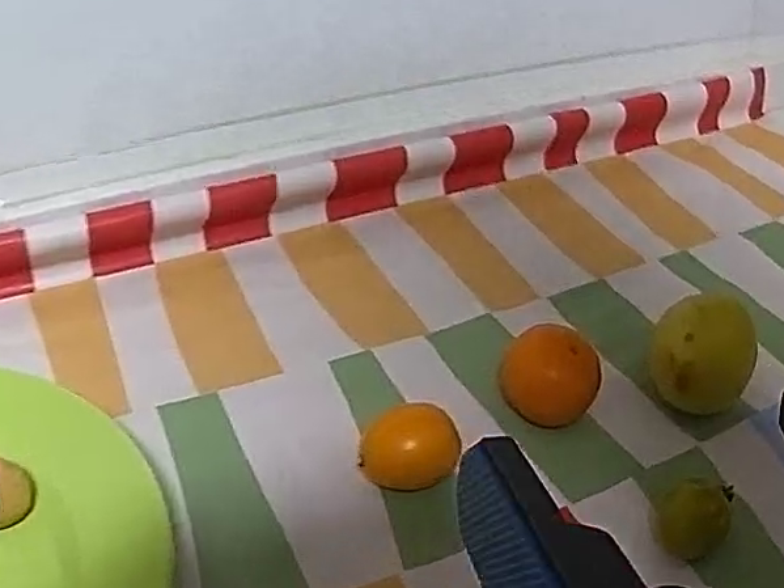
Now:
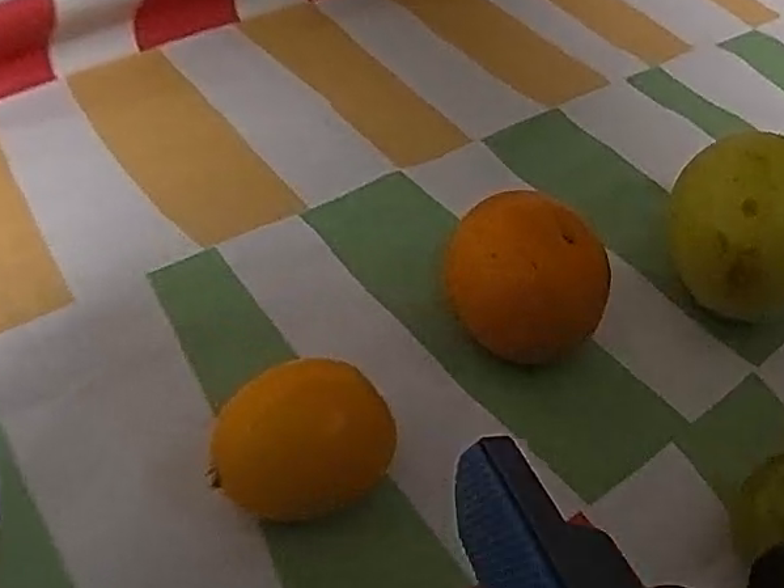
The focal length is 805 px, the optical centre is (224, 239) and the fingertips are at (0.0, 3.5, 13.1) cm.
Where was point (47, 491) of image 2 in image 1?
[260, 465]
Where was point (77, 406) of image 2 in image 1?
[281, 426]
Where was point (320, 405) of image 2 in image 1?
[417, 428]
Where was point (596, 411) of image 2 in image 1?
[584, 454]
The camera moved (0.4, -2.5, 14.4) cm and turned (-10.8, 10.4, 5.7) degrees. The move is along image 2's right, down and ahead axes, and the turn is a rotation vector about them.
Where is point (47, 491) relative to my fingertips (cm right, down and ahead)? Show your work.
In image 1: (260, 465)
Lens distortion: large, but it has little effect on this depth
Without the rotation = (260, 465) rotated by (10.8, -10.4, -5.7) degrees = (129, 311)
Disparity in y = 311 - 491 = -180 px
Pixels from centre = 311 - 239 = 72 px
Depth = (focal length · move down - pixels from centre · move ahead) / disparity = (805 · (-2.5) - 72 · 14.4) / (-180) = (-2012.5 - 1036.8) / (-180) = -3049.3 / (-180) = 16.9 cm
Right of the camera ≈ -3.9 cm
Down from the camera ≈ 5.6 cm
Offset = (right, down, depth) - fingertips = (-3.9, 5.6, 16.9) - (0.0, 3.5, 13.1) = (-3.9, 2.1, 3.8) cm
Would the fingertips close on that exact spot? no
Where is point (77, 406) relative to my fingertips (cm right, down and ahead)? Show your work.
In image 1: (281, 426)
Lens distortion: small
Without the rotation = (281, 426) rotated by (10.8, -10.4, -5.7) degrees = (145, 272)
Disparity in y = 272 - 406 = -134 px
Pixels from centre = 272 - 239 = 33 px
Depth = (focal length · move down - pixels from centre · move ahead) / disparity = (805 · (-2.5) - 33 · 14.4) / (-134) = (-2012.5 - 475.2) / (-134) = -2487.7 / (-134) = 18.6 cm
Right of the camera = (x - centre x) · depth / focal length = (77 - 224) · 18.6 / 805 = -3.4 cm
Down from the camera = (y - centre y) · depth / focal length = (406 - 239) · 18.6 / 805 = 3.9 cm
Offset = (right, down, depth) - fingertips = (-3.4, 3.9, 18.6) - (0.0, 3.5, 13.1) = (-3.4, 0.4, 5.5) cm
Would the fingertips close on that exact spot? no
